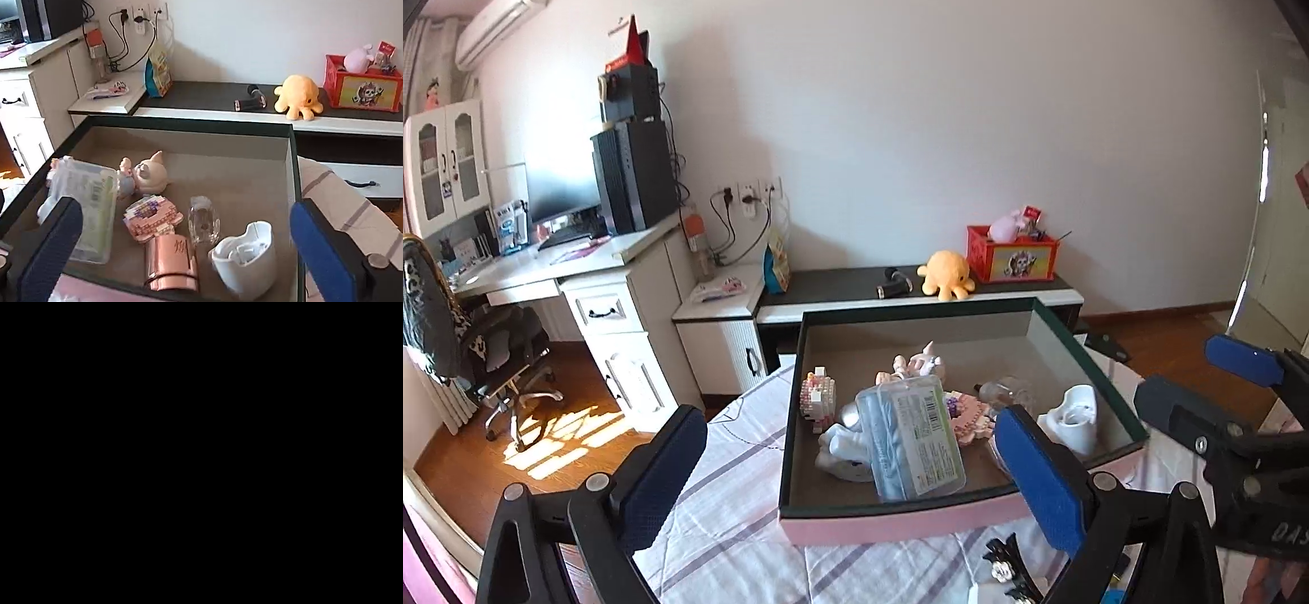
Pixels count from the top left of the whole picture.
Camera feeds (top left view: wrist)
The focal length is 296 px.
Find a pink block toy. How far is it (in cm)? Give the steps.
Position in the image: (151, 217)
Opposite edges: (128, 231), (174, 205)
Apparent span = √((174 - 128)² + (231 - 205)²) = 53 px
Actual span ≈ 5.1 cm
Distance = focal length · actual span / apparent span = 296 · 5.1 / 53 = 28.5 cm
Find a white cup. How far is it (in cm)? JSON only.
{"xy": [245, 260], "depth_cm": 20.6}
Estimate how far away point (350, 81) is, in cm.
101.9
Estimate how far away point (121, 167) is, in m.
0.32
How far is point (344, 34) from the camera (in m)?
1.12
